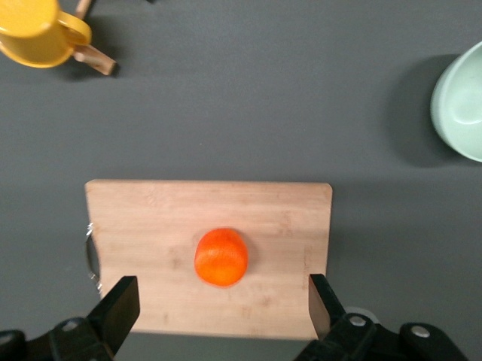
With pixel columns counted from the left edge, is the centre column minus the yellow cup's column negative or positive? Positive
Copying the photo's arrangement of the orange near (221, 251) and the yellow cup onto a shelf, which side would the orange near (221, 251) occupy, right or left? Right
